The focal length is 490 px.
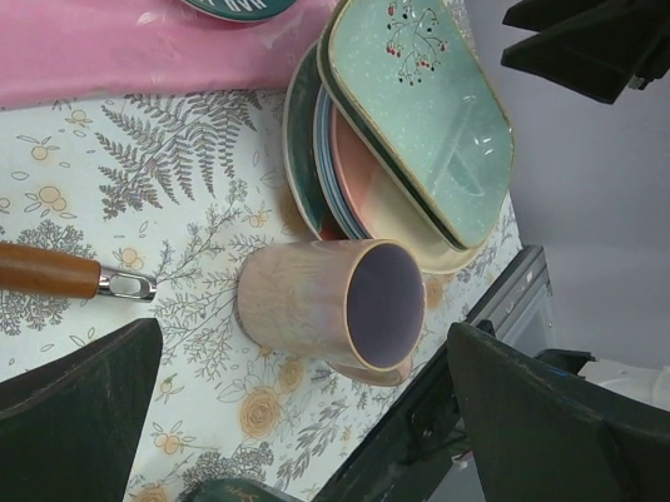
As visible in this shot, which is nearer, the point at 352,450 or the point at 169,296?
the point at 169,296

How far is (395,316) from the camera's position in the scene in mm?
348

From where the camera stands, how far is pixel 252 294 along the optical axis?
35.2 centimetres

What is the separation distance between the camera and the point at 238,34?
0.363m

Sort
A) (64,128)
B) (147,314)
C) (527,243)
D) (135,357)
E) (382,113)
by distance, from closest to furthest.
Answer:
(135,357) < (64,128) < (147,314) < (382,113) < (527,243)

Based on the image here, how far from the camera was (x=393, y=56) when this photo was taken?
372 mm

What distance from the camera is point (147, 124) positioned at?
323 millimetres

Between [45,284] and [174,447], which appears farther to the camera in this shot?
[174,447]

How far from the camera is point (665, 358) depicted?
72.8 centimetres

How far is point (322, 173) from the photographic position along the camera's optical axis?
373 millimetres

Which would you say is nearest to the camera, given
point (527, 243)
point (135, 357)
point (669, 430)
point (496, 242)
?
point (669, 430)

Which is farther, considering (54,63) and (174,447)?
(174,447)

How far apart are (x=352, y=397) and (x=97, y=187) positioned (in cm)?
29.6

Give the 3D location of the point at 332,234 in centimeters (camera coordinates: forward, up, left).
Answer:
(41.1, 1.3, 0.3)

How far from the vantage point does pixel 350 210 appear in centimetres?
37.6

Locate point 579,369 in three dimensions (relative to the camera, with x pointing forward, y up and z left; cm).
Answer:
(49.5, -11.9, -24.3)

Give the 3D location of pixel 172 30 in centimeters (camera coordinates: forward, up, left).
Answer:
(33.0, 14.9, 11.0)

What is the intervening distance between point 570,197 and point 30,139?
668mm

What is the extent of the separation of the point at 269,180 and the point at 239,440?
206 millimetres

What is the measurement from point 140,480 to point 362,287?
0.200 meters

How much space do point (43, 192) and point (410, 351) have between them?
25.0 centimetres

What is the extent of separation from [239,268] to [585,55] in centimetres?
28.2

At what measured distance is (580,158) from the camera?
2.211ft
